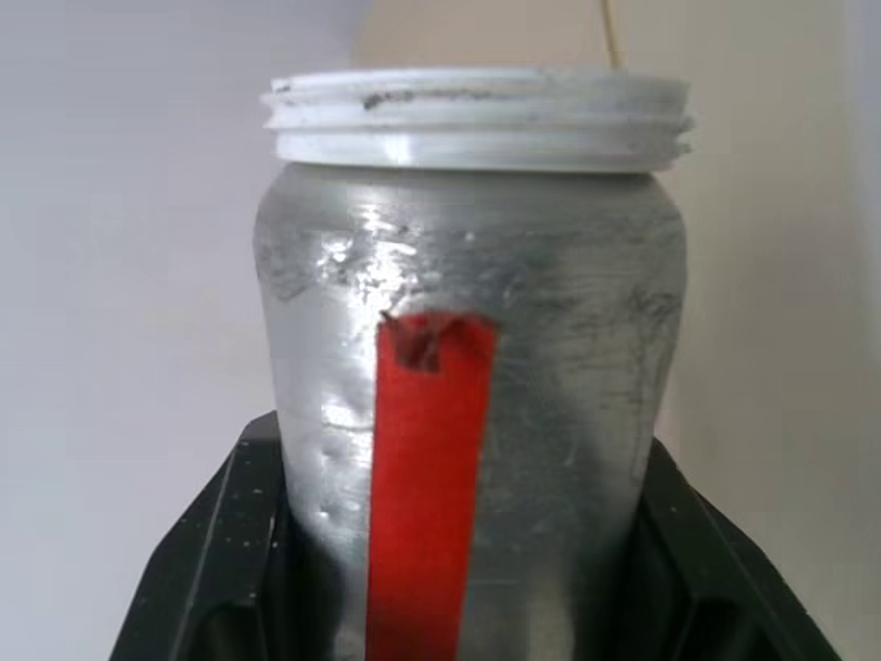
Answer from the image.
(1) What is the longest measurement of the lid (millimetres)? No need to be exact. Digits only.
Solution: 40
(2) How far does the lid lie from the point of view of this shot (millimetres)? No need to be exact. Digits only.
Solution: 54
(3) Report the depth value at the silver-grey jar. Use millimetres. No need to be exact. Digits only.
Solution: 55
